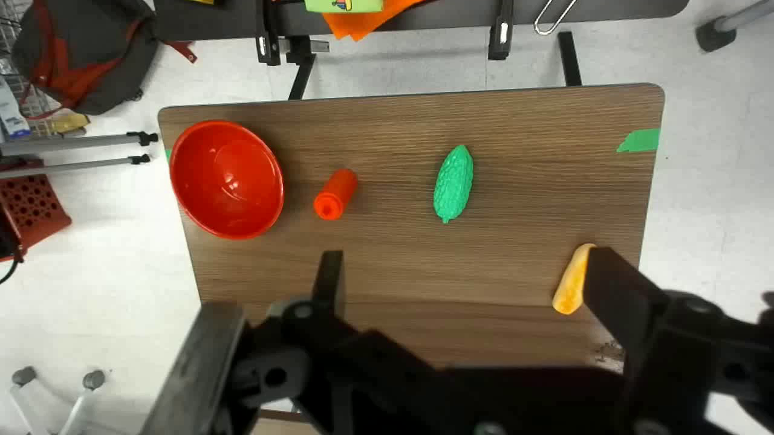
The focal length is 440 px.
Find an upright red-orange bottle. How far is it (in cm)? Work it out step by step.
Pixel: (335, 193)
Endpoints: (323, 186), (349, 201)
Size in the image = √((349 − 323)² + (201 − 186)²) = 30 px
Actual size ≈ 3.6 cm
Depth = focal length × actual size / size in the image = 440 × 3.6 / 30 = 52.8 cm
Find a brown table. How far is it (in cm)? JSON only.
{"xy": [531, 121], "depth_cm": 52.4}
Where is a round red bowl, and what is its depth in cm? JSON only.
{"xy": [226, 179], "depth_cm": 61.2}
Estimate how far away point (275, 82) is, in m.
1.28
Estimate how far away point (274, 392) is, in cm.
11.5
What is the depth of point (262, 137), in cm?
59.2
